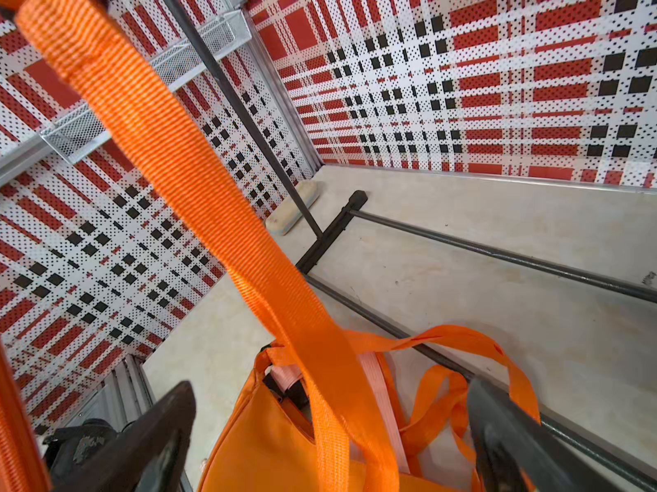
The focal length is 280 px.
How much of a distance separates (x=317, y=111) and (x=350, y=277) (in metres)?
0.48

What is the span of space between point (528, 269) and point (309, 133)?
689 mm

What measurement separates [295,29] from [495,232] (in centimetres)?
59.1

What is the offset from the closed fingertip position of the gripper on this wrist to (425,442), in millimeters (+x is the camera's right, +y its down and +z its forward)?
(116, 169, 238)

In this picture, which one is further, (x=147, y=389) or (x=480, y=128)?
(x=147, y=389)

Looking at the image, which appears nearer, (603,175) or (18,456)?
(18,456)

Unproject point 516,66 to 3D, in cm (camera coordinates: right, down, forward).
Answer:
(29.8, -26.6, 43.8)

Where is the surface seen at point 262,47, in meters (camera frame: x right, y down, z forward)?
(-0.174, -0.487, 0.718)

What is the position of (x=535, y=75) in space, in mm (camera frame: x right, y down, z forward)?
(323, -248, 431)

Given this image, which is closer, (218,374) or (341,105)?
(218,374)

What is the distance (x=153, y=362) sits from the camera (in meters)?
0.64

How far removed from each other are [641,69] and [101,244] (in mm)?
963

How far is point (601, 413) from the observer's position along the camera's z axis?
0.29 metres

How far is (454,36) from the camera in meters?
0.46

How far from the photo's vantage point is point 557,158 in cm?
50.2

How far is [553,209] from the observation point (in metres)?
0.46

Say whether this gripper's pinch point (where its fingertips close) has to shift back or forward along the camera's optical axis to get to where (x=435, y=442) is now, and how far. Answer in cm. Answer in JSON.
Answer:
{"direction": "forward", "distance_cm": 23.8}

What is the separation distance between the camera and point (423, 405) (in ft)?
1.12

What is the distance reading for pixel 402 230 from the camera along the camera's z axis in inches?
22.31

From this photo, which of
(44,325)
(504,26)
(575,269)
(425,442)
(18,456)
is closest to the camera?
(18,456)

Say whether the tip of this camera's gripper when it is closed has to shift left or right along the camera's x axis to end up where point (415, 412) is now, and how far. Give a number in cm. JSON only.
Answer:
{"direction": "right", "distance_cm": 10.8}

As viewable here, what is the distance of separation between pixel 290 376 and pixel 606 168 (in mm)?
603

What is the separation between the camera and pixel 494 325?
38.8 centimetres

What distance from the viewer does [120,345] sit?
26.55 inches

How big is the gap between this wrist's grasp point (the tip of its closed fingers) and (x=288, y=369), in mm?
353

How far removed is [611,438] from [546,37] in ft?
1.54

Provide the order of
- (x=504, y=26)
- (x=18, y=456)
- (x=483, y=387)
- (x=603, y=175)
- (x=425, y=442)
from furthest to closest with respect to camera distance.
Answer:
(x=603, y=175)
(x=504, y=26)
(x=425, y=442)
(x=18, y=456)
(x=483, y=387)
